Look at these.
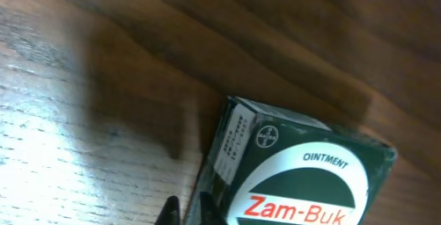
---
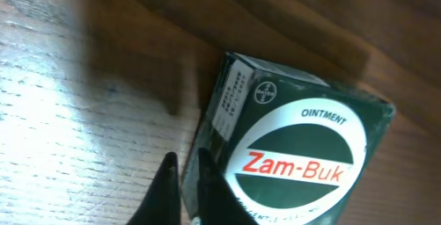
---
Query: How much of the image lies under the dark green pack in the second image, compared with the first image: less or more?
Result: More
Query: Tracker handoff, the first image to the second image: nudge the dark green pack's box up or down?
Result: Up
